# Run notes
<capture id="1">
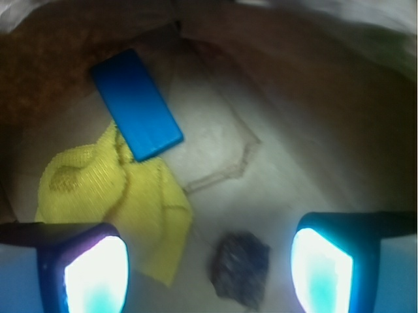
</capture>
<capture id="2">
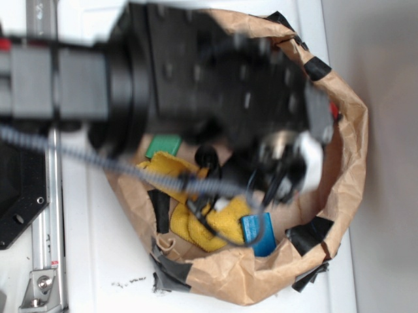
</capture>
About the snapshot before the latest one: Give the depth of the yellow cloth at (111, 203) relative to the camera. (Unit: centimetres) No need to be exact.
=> 10 centimeters
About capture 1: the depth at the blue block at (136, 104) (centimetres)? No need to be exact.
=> 12 centimeters
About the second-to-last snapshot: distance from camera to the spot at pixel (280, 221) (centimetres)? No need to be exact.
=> 13 centimeters
